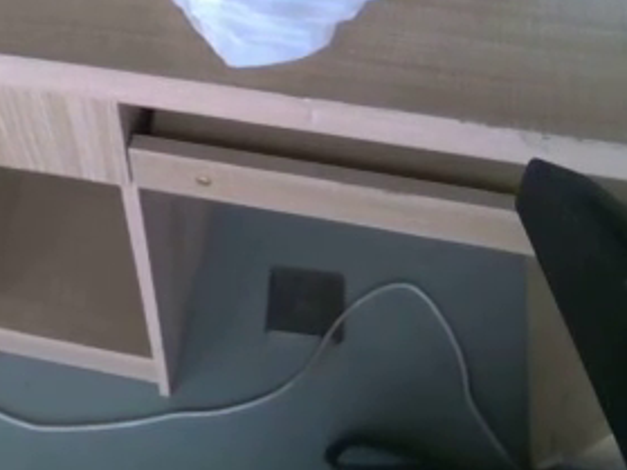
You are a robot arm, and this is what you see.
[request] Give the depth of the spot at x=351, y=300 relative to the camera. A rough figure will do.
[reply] 117 cm
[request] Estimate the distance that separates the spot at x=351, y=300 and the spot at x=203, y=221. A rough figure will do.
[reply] 26 cm
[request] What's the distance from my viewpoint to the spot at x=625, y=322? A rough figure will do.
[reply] 11 cm
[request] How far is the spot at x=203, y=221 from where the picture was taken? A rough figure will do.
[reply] 110 cm
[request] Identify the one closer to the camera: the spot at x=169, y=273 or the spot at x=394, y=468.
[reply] The spot at x=169, y=273
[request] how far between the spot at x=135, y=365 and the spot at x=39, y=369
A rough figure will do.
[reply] 18 cm
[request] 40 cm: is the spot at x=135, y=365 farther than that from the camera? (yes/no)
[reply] Yes
